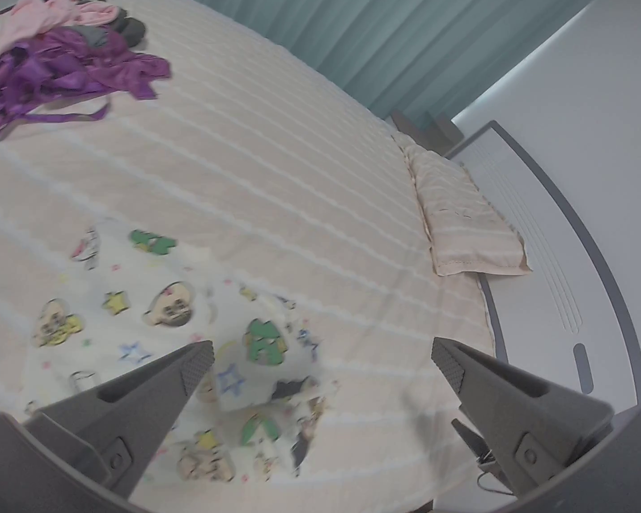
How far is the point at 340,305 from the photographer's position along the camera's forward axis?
36.4 centimetres

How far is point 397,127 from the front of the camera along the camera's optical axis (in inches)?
51.00

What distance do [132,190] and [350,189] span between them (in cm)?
43.9

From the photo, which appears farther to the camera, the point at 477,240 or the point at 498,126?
the point at 498,126

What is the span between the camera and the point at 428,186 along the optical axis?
2.563ft

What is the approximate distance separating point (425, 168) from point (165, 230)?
0.92m

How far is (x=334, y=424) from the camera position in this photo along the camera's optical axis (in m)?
0.27

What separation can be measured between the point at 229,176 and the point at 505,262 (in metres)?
0.86

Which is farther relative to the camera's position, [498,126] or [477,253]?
[498,126]

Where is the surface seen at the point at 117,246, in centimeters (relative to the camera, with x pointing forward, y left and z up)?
(18.6, 20.2, 0.5)

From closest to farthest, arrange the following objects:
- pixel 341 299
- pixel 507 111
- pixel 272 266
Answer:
pixel 272 266
pixel 341 299
pixel 507 111

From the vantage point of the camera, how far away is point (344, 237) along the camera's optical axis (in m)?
0.44

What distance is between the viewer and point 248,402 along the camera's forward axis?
0.18 m

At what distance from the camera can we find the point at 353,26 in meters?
0.88

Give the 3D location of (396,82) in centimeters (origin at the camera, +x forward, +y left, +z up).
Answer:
(116.6, -48.4, 107.3)

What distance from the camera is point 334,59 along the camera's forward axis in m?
1.05

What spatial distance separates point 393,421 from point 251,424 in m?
0.25

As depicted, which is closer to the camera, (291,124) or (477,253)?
(291,124)

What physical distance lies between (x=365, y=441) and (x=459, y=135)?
155.0cm

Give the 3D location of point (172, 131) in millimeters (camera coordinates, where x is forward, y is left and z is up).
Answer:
(307, 246, 200)

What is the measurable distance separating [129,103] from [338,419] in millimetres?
585

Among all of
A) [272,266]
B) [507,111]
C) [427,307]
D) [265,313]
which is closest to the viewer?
[265,313]

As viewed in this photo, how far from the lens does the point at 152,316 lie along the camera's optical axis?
0.591ft
